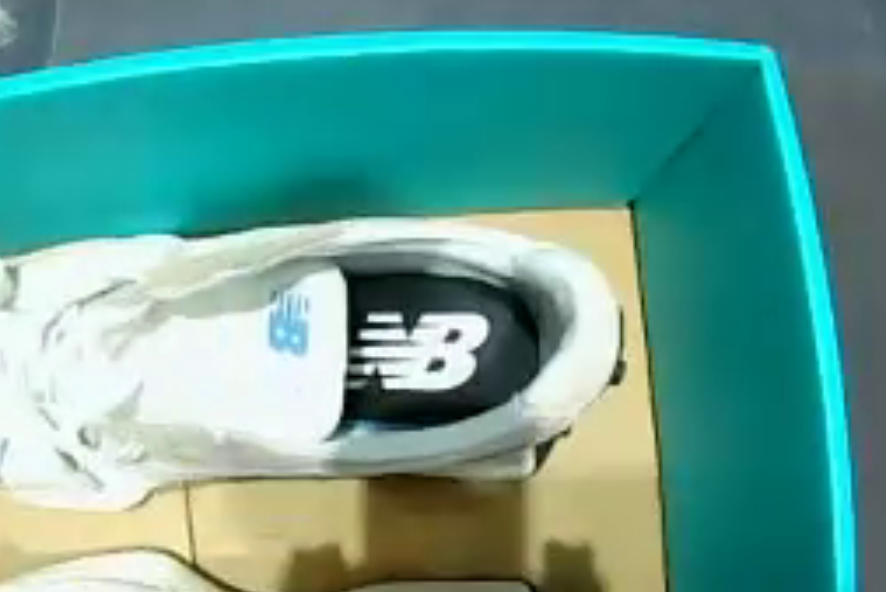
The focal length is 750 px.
Prompt: From the camera, which is not to the left of the other, the black insole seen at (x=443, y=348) or the shoe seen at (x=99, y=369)?
Response: The black insole

Prompt: To slide the black insole away from the shoe, which way do I push it, left or right, from the camera's view?
Response: Right

